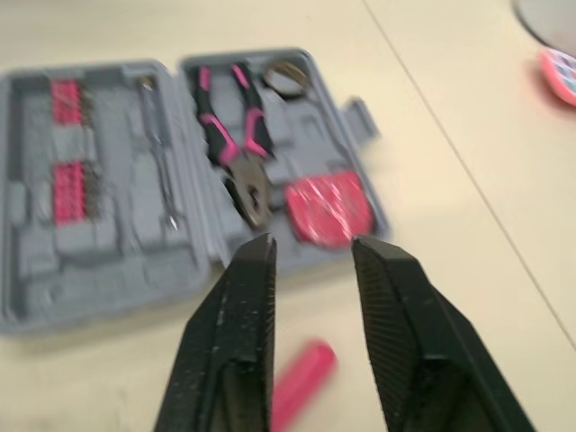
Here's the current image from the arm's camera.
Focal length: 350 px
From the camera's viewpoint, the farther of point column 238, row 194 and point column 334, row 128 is point column 334, row 128.
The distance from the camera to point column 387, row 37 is 37.8 centimeters.
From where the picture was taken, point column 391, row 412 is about 7.2 centimeters away.
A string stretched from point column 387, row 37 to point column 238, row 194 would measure 26.4 centimeters.
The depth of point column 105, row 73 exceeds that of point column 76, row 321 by 8.6 centimeters.
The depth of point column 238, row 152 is 26.2 centimeters.
